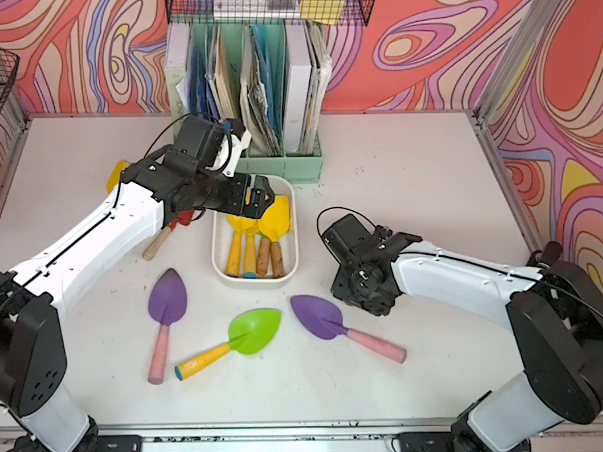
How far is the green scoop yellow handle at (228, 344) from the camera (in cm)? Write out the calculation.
True size ~ 21.6 cm
Opposite edges: (174, 371), (283, 316)
Apparent size = sqrt((283 - 174)**2 + (371 - 316)**2) = 122 px
Focal length ~ 490 px
Distance from the camera = focal length * true size / apparent size = 490 * 21.6 / 122 = 86.8 cm
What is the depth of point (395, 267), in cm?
63.6
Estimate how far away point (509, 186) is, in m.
1.145
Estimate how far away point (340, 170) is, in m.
1.115
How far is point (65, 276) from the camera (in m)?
0.473
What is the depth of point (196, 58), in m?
1.019
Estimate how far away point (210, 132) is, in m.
0.657
